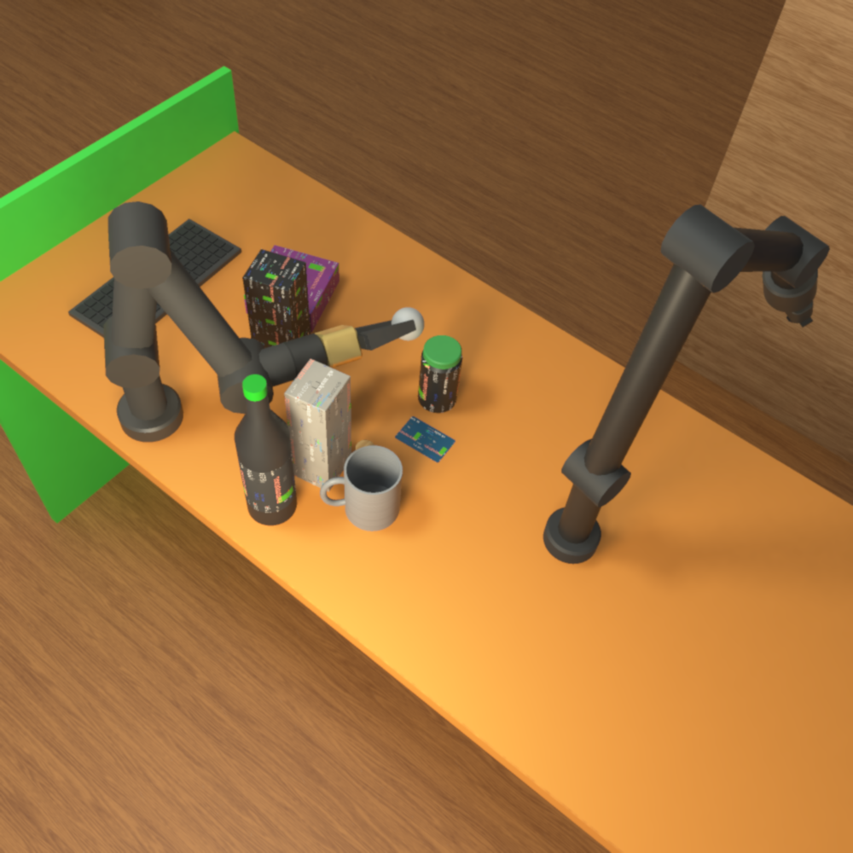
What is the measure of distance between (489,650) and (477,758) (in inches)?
28.74

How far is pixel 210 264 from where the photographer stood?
1.691 metres

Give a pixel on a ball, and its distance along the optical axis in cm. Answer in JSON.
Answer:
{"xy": [408, 316], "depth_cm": 144.0}

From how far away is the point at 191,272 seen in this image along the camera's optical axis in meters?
1.677

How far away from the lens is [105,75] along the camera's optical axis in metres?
3.197

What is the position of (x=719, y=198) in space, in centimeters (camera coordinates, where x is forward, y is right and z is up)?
(217.4, 68.4, 53.3)

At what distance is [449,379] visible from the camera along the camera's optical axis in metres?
1.473

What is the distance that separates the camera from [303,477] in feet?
4.763

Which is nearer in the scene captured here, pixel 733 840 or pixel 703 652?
pixel 733 840

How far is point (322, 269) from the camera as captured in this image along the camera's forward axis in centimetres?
165.7

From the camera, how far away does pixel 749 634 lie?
135.3cm

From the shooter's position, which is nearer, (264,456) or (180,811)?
(264,456)

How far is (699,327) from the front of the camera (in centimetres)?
247.0

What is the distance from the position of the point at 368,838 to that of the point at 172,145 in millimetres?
1414

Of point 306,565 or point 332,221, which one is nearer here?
point 306,565

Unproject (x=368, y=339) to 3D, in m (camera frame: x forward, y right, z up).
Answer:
(1.383, -0.086, 0.130)

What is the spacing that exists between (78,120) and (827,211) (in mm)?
2321

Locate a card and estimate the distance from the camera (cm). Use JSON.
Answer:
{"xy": [425, 439], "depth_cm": 151.6}

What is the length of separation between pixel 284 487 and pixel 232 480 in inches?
5.82
